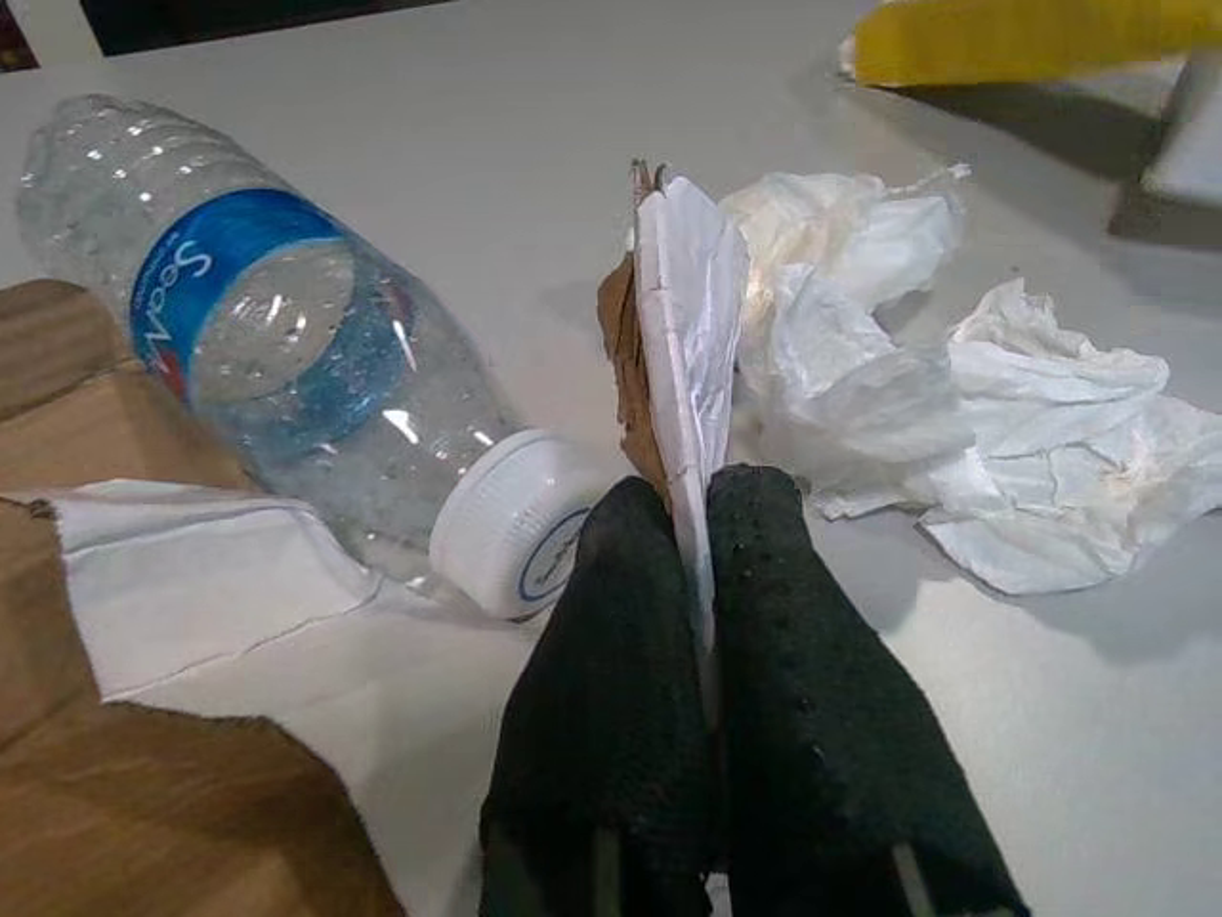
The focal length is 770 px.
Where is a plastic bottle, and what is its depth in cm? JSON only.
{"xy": [316, 354], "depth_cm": 14.1}
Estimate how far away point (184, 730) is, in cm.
10.9
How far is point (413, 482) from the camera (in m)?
0.135
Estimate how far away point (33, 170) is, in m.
0.172
